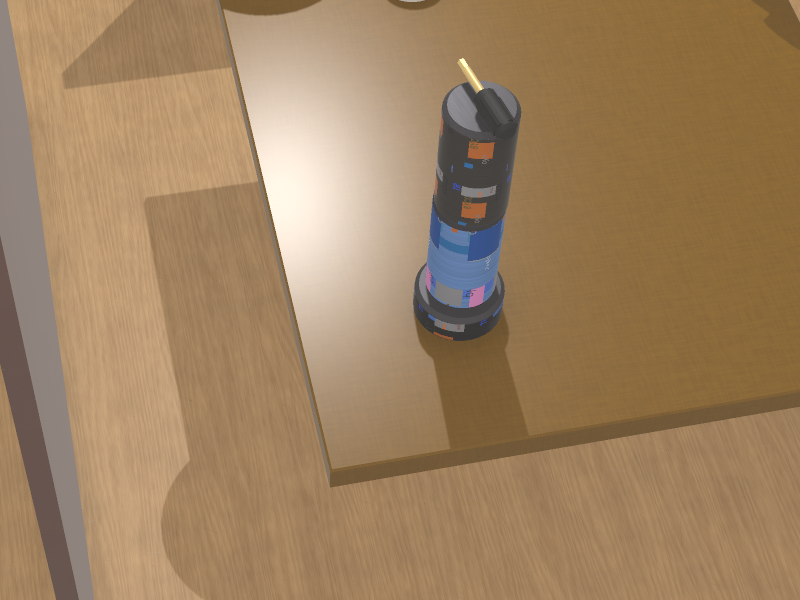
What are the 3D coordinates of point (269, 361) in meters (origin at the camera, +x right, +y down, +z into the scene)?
(-0.176, 0.083, 2.401)

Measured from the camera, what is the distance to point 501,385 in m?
1.65

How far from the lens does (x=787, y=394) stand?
165.8cm

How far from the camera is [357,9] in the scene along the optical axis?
1.94 m

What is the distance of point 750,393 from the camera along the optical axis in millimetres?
1654

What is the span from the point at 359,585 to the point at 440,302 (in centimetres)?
66.1

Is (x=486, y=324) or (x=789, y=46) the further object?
(x=789, y=46)

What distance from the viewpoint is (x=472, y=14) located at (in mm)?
1938

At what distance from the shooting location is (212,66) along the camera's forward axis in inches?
107.26

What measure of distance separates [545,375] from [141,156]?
1.12 m

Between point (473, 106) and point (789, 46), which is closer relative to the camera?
point (473, 106)

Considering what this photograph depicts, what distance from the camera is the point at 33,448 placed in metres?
1.43

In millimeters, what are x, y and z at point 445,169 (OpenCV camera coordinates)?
(39, -111, 1511)

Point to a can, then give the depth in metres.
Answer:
(462, 261), 1.593 metres

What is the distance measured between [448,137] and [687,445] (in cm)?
99.0

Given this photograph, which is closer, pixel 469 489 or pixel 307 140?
pixel 307 140

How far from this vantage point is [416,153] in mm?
1814

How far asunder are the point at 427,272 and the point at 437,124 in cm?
24.7
